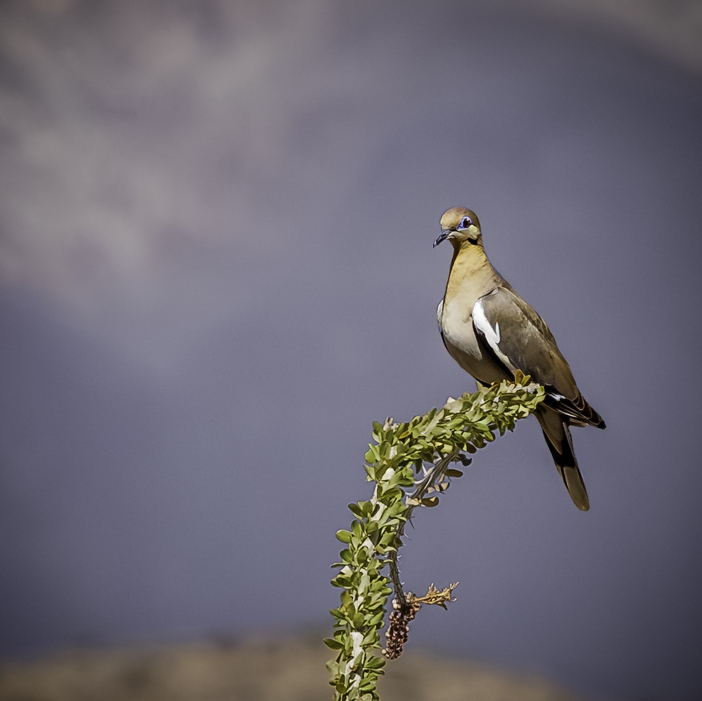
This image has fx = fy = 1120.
Seen from the camera, of the spot at [395, 473] and the white-winged dove the further one is the white-winged dove.
For the spot at [467, 344] versus the spot at [432, 426], closer to the camera is the spot at [432, 426].
The distance from the white-winged dove at [508, 342] to the spot at [432, 426] is 0.19m.
Measured from the camera, the spot at [490, 404] is 0.76m away.
The estimated distance from the spot at [490, 404] to the spot at [467, 344] is 0.16m.
